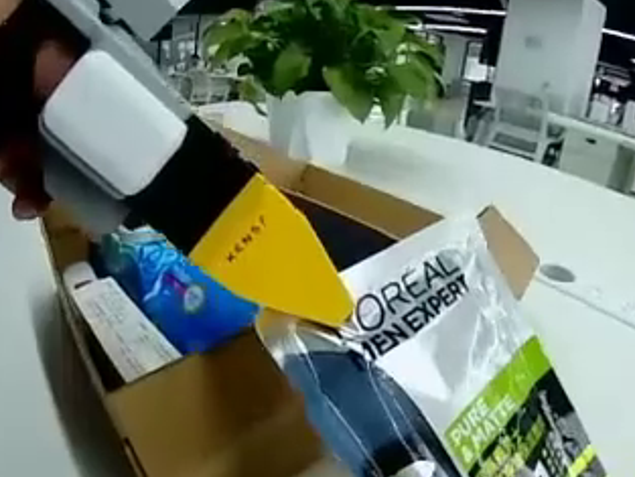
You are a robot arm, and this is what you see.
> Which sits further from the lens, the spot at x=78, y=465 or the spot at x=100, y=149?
the spot at x=78, y=465
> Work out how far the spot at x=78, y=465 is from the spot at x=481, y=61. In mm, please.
about 5987 millimeters
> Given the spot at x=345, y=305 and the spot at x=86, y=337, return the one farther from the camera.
the spot at x=86, y=337
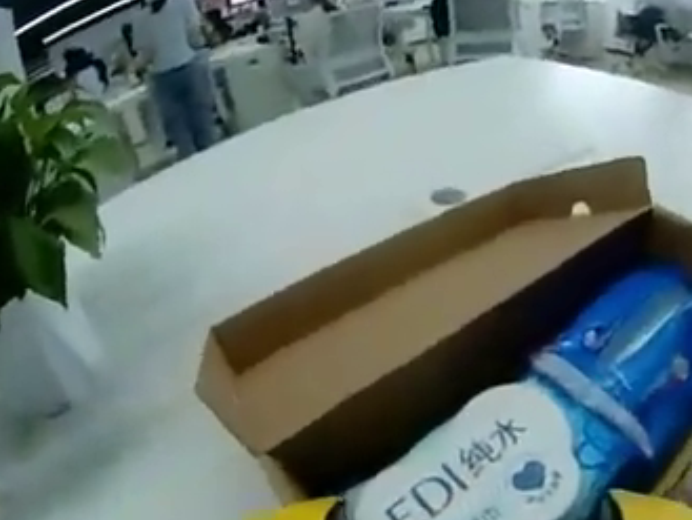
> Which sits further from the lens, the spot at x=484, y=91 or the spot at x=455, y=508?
the spot at x=484, y=91
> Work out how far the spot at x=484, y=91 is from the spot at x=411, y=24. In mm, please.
about 3606 millimeters
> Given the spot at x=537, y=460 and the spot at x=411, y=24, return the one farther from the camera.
the spot at x=411, y=24
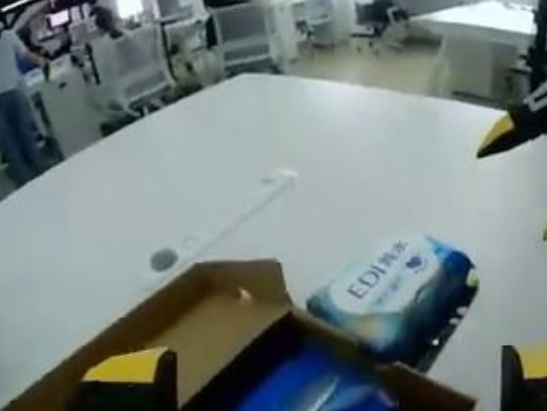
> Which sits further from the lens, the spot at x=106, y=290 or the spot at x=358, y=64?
the spot at x=358, y=64
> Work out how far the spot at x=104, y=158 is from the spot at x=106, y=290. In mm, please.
about 459 millimeters
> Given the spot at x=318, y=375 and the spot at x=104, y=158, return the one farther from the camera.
the spot at x=104, y=158
